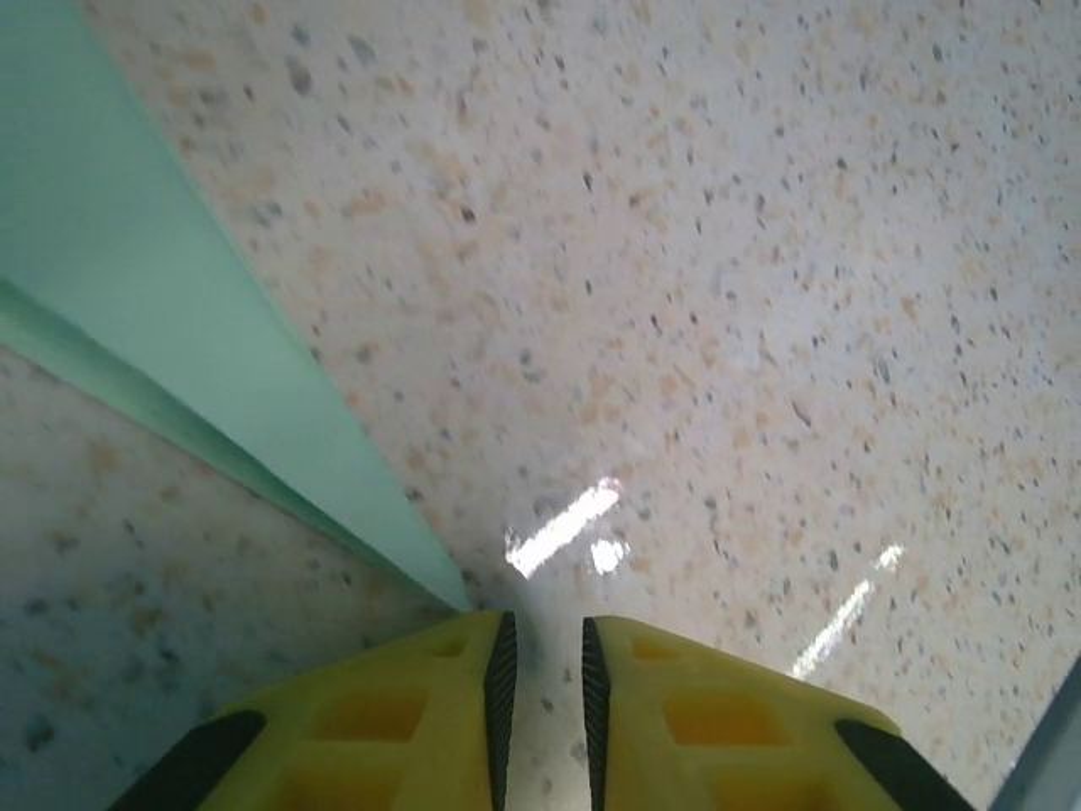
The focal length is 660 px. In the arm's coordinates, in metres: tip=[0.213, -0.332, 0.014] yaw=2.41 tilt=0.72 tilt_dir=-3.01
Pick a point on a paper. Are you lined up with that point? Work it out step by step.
Paper: pixel (129, 294)
Where the gripper would land if lowered straight down: (531, 636)
Error right in the picture ≈ -0.053 m
Error up in the picture ≈ 0.045 m
Picture right, in the arm's axes = (cos(yaw), sin(yaw)) = (cos(2.41), sin(2.41)) = (-0.744, 0.668)
Picture up, in the arm's axes = (-sin(yaw), cos(yaw)) = (-0.668, -0.744)
Move = error right * picture right + error up * picture up = -0.053 * (-0.744, 0.668) + 0.045 * (-0.668, -0.744) = (0.009, -0.069) m
Goal = tip + move = (0.213, -0.332) + (0.009, -0.069) = (0.222, -0.401) m
Distance to move = sqrt(0.009^2 + (-0.069)^2) = 0.070 m
Lined up (within 0.02 m)? 0.070 >= 0.02, so no
